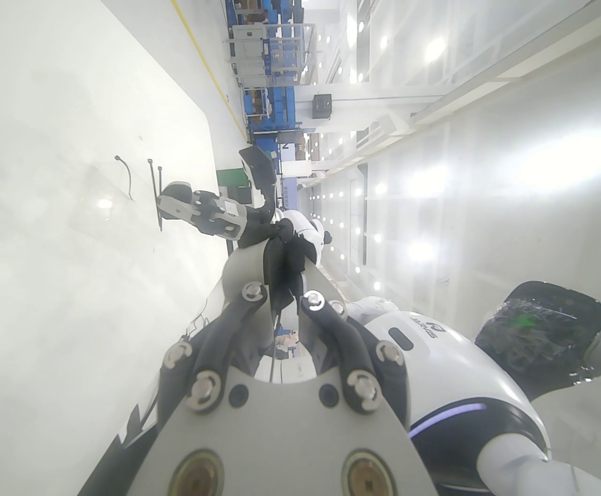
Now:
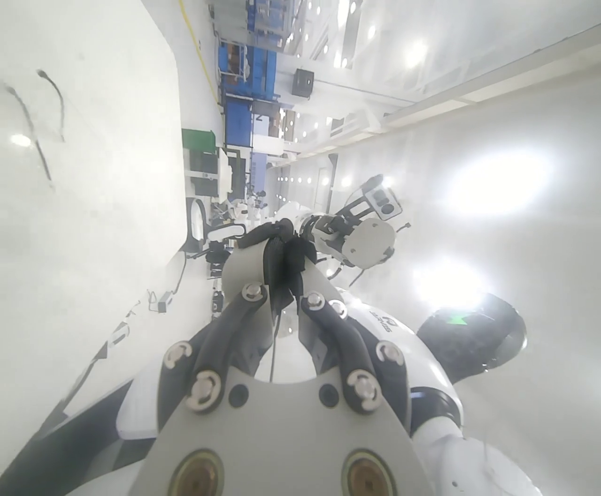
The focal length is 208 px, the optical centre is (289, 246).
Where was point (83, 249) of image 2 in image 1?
[148, 278]
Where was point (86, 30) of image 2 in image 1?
[142, 119]
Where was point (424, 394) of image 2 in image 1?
[485, 406]
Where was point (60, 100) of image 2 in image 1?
[128, 171]
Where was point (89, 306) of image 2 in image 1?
[154, 325]
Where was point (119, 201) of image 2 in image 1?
[171, 238]
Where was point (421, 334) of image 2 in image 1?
[480, 341]
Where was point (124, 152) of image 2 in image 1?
hidden
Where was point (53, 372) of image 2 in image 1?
[132, 378]
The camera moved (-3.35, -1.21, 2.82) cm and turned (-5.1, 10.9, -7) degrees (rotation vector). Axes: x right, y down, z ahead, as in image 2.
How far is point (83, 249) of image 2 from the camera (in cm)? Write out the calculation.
In image 1: (148, 278)
Lens distortion: small
With the camera's turn undone = (148, 278) rotated by (5.1, -10.9, 7) degrees = (80, 240)
Shift in y = 240 - 249 = -9 px, too small to triangulate
Depth by eye ~ 30.0 cm
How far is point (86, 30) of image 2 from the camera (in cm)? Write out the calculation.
In image 1: (142, 119)
Lens distortion: small
With the camera's turn undone = (142, 119) rotated by (5.1, -10.9, 7) degrees = (81, 41)
Shift in y = 41 - 30 = 11 px
Pixels from centre = 41 - 246 = -205 px
Depth = (focal length * move down - pixels from centre * move ahead) / shift = (208 * (-1.21) - (-205) * 2.82) / 11 = (-251.68 - (-578.1)) / 11 = 326.42 / 11 = 29.7 cm
